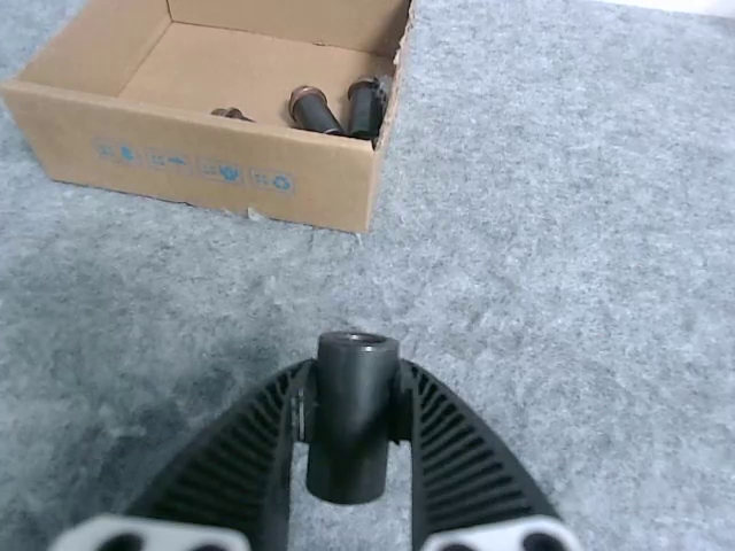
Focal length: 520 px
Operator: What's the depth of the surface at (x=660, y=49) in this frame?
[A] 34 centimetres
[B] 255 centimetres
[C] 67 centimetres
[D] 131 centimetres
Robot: [A] 34 centimetres
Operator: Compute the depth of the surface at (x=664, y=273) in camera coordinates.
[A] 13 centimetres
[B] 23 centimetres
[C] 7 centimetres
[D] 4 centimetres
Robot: [B] 23 centimetres
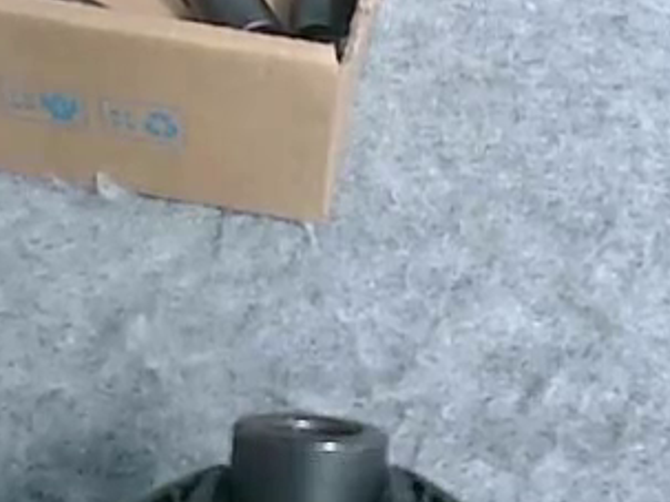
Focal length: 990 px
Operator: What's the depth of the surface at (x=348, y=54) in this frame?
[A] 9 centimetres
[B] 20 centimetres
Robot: [B] 20 centimetres
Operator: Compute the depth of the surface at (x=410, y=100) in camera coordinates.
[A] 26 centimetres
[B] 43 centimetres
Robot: [A] 26 centimetres
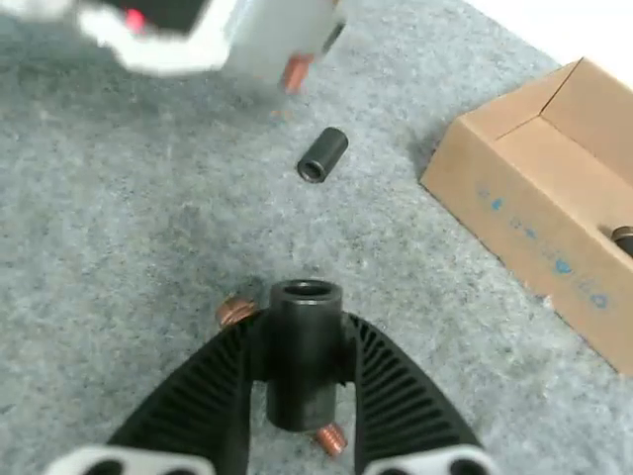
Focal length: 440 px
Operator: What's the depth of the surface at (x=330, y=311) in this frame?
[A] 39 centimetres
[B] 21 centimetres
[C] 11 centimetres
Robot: [C] 11 centimetres
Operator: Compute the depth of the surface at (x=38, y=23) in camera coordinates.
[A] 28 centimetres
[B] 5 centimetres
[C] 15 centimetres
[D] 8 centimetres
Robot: [A] 28 centimetres
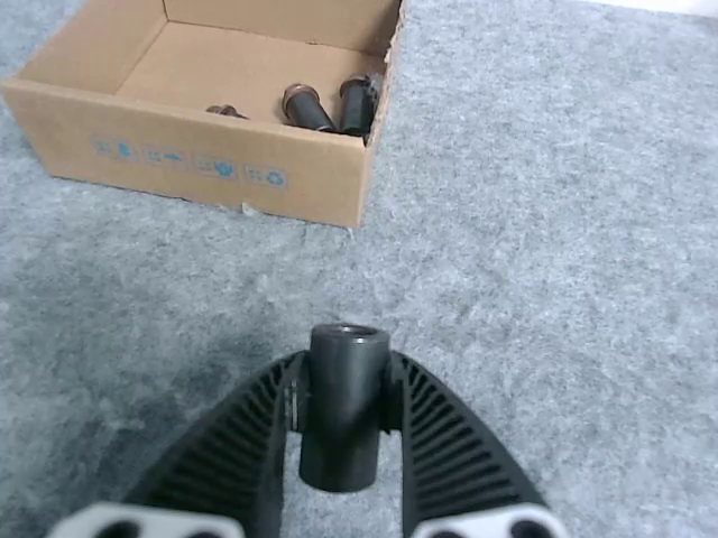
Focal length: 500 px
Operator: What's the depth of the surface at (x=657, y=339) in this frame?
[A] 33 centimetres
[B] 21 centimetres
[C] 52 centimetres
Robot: [B] 21 centimetres
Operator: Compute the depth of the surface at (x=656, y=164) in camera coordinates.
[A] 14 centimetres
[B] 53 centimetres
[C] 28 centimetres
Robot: [C] 28 centimetres
